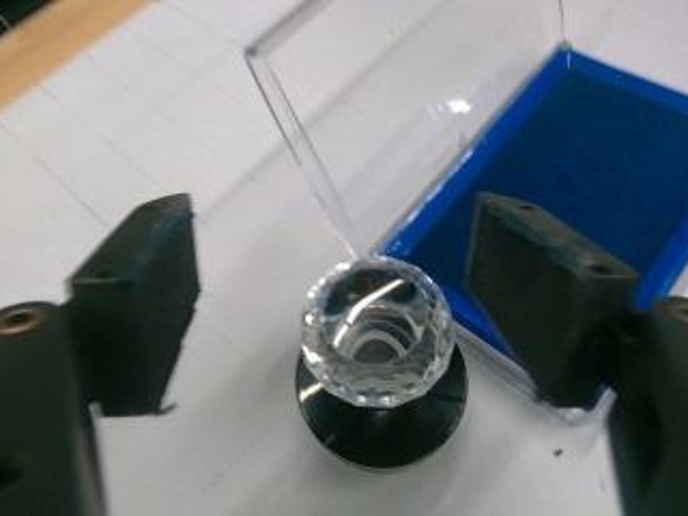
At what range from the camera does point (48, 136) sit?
23.3 cm

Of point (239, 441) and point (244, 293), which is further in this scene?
point (244, 293)

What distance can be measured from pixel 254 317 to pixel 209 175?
76mm

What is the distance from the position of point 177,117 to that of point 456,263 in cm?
15.9

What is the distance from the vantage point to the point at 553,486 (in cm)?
14.7

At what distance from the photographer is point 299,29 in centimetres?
25.2

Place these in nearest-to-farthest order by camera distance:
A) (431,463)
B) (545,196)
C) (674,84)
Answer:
(431,463) → (545,196) → (674,84)

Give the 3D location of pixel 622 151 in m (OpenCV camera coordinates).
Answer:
(0.105, -0.041, 0.184)

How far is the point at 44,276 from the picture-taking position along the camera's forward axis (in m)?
0.194

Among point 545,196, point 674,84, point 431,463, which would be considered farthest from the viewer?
point 674,84

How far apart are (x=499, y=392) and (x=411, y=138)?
4.51 inches

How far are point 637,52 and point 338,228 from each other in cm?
16.5

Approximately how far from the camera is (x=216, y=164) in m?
0.216

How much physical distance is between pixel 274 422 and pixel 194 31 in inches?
8.80

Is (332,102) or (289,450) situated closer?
(289,450)

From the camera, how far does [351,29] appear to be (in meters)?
0.251

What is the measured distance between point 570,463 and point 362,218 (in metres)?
0.112

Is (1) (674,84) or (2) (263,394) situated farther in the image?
(1) (674,84)

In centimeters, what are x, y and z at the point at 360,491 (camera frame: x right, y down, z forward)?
(0.5, 7.4, 14.9)

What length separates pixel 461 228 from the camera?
174mm

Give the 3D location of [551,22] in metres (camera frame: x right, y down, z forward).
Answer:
(0.104, -0.119, 0.241)

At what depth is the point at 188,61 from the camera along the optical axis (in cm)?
25.1

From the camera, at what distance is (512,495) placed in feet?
0.480
